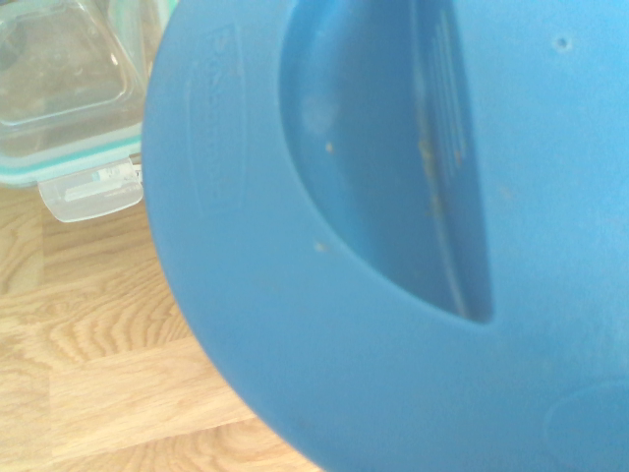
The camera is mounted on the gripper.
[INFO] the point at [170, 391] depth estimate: 327 millimeters.
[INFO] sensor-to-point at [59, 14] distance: 360 millimeters.
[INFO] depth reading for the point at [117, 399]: 328 millimeters.
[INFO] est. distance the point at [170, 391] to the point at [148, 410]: 15 millimeters.
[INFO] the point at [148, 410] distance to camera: 325 millimeters.
